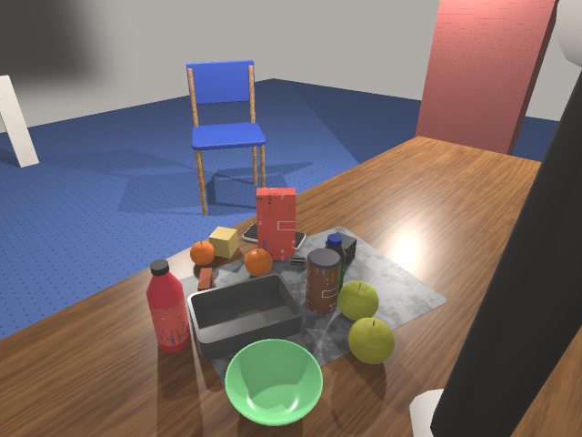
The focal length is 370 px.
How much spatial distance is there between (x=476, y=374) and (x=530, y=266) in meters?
0.116

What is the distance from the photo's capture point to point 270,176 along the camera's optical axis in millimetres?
2862

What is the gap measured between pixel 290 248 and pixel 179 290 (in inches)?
13.29

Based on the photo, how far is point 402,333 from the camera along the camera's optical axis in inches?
28.52

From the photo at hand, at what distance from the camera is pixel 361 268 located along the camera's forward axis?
89.6cm

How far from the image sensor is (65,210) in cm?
235.2

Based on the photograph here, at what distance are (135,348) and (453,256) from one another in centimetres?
75.6

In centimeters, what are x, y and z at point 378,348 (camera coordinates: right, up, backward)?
(14.2, -21.2, -62.2)

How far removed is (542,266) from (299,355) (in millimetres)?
447

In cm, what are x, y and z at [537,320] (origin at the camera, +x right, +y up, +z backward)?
(17.3, -7.1, -27.6)

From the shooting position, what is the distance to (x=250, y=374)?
2.032 ft

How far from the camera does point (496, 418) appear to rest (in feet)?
1.090

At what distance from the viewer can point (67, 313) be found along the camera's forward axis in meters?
0.741

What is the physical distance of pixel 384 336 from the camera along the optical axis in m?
0.630

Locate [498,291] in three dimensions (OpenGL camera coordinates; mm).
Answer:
(157, -56, -297)

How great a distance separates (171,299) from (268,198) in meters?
0.322

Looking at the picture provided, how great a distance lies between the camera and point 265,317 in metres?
0.745
